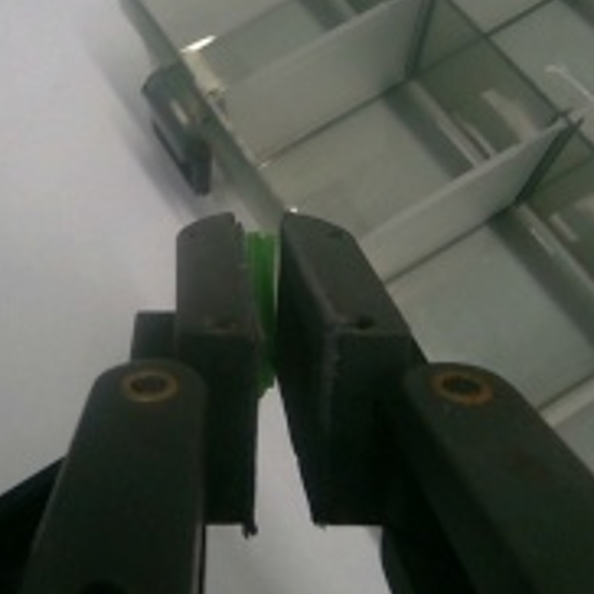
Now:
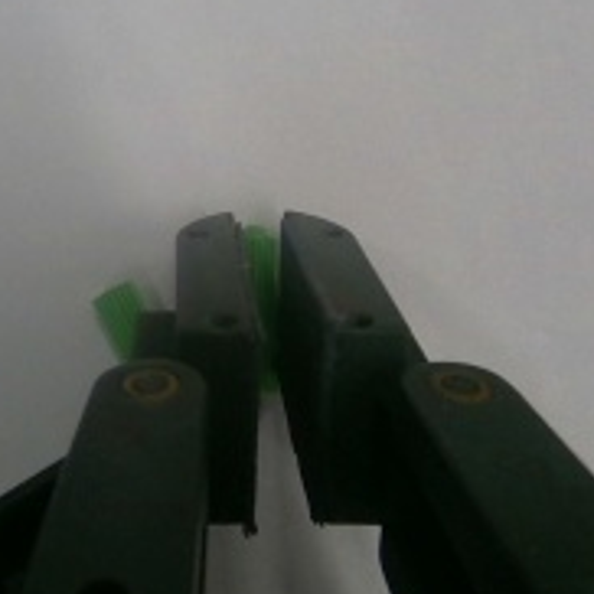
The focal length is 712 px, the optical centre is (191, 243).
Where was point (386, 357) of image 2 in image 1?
on the gripper
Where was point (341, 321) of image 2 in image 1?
on the gripper
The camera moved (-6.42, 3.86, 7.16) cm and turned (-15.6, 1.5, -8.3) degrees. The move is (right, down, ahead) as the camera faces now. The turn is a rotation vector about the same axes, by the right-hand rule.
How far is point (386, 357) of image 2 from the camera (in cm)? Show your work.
Match in image 1: it moves with the camera, so can't triangulate
Depth by eye ~ 7.6 cm
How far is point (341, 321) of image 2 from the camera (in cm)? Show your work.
Match in image 1: it moves with the camera, so can't triangulate
Depth by eye ~ 7.7 cm
